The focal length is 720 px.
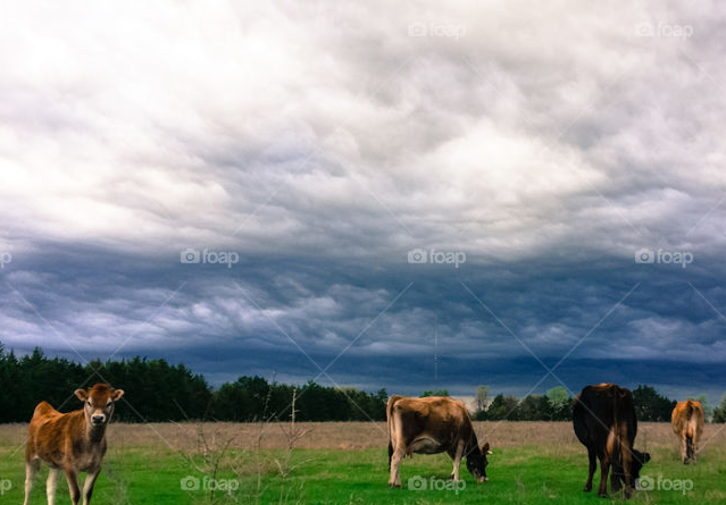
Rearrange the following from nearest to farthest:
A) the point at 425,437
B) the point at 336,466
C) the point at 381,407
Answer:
the point at 425,437, the point at 336,466, the point at 381,407

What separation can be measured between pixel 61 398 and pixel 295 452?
53539 millimetres

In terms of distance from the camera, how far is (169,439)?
1599 inches

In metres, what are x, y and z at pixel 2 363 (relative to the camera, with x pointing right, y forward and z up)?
(-36.72, 76.34, -11.57)

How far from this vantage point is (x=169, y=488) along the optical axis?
19.7 meters

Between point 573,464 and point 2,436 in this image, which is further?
point 2,436

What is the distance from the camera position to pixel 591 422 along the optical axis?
17.4m

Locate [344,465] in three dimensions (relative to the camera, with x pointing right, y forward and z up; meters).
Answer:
(-0.63, 25.26, -7.58)

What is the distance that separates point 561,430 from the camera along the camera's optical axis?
2041 inches

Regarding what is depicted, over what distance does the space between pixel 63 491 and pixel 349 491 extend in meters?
7.96

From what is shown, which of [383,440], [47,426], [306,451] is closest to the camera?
[47,426]

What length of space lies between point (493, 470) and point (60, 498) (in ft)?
44.1

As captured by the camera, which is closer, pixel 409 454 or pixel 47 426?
pixel 47 426

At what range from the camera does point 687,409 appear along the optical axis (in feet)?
83.6

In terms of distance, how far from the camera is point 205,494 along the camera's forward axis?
16.5 metres

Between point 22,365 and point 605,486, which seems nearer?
point 605,486

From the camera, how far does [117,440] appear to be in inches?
1441

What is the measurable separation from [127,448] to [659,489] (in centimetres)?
2371

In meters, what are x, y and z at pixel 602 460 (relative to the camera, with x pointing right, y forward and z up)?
(5.88, 17.10, -5.11)

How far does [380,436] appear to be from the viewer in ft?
153

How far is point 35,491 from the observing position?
1937cm

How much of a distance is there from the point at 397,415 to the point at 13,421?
65.0 metres

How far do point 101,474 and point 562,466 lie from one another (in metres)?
15.3
